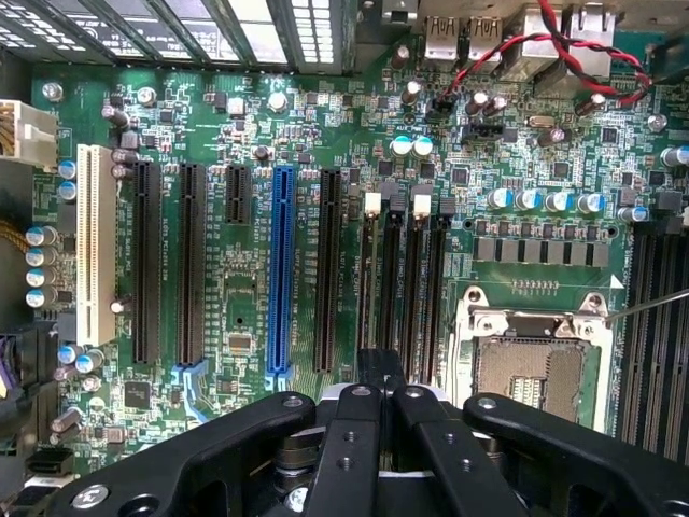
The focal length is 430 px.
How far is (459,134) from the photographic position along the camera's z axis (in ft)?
0.622

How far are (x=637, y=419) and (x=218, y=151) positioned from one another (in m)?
0.232

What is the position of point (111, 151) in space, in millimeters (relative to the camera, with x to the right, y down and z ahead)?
(-100, -48, 181)

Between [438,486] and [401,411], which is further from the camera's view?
[401,411]

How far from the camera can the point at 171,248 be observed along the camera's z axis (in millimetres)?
193

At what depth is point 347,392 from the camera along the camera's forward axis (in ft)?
0.392

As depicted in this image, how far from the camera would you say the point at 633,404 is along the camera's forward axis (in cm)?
19.5

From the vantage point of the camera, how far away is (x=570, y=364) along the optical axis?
7.68 inches

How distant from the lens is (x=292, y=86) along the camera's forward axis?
7.42 inches

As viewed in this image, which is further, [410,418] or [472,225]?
[472,225]

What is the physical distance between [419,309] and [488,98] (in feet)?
0.324

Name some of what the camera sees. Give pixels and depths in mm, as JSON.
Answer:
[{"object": "processor socket", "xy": [528, 361], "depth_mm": 195}]

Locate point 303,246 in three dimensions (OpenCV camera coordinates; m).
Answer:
(-0.019, -0.008, 0.194)

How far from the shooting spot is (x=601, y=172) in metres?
0.191

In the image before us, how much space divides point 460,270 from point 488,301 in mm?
19

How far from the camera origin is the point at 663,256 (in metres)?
0.189

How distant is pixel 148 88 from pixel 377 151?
0.347 ft

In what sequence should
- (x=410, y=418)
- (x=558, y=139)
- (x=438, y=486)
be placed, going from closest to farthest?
(x=438, y=486)
(x=410, y=418)
(x=558, y=139)
